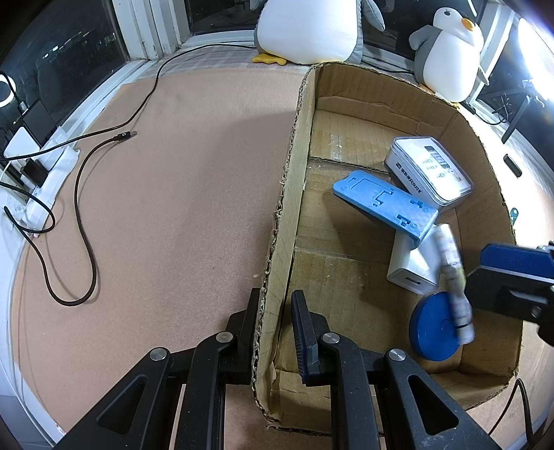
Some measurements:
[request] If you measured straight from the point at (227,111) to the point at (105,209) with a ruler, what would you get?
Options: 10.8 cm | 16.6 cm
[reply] 16.6 cm
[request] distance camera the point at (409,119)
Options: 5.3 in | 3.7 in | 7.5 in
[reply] 7.5 in
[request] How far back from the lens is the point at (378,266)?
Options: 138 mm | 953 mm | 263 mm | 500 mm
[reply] 138 mm
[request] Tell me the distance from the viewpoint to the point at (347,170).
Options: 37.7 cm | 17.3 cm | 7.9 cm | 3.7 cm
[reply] 17.3 cm
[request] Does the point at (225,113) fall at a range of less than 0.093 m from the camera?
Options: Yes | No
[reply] No
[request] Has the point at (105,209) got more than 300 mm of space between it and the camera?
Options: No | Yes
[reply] No
